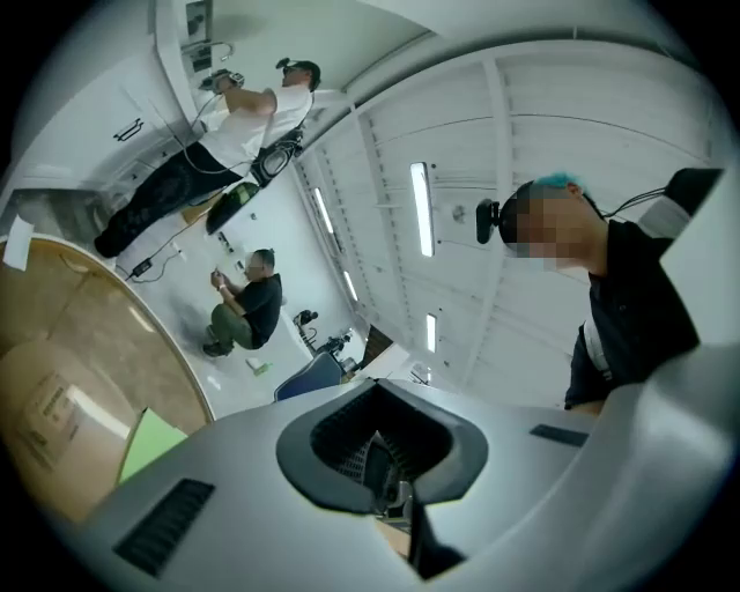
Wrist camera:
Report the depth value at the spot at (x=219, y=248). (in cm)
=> Roughly 308.1 centimeters from the viewpoint.
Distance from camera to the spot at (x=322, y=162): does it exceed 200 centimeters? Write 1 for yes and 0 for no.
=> 1
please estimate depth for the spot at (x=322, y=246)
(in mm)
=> Maybe 5109 millimeters.
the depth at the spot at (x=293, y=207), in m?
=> Looks like 4.294 meters.
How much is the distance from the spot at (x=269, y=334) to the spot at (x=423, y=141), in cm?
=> Straight line: 257.9 centimeters.
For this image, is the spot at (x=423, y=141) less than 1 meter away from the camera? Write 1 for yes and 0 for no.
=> 0
